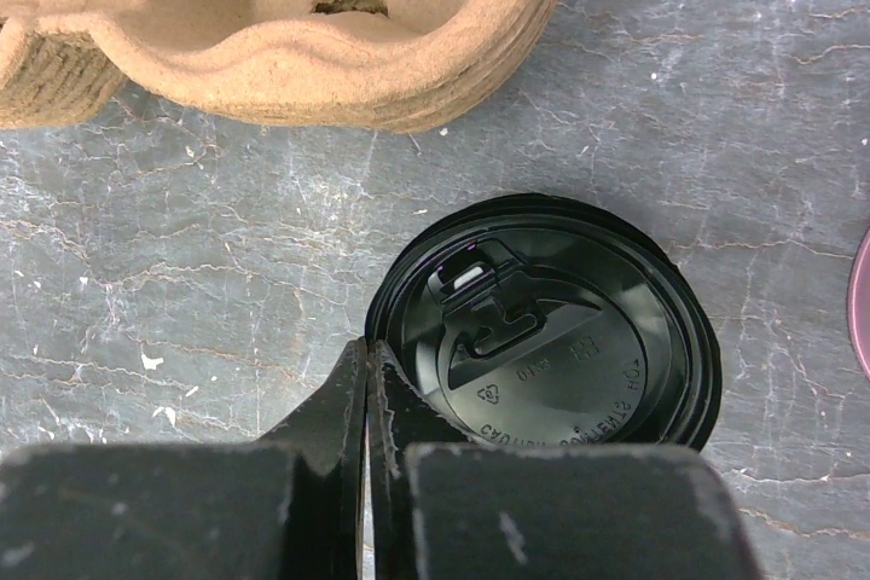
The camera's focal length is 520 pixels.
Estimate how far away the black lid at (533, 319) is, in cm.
13.9
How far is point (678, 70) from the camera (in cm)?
15.2
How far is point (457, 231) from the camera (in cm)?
14.6
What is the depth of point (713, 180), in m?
0.155
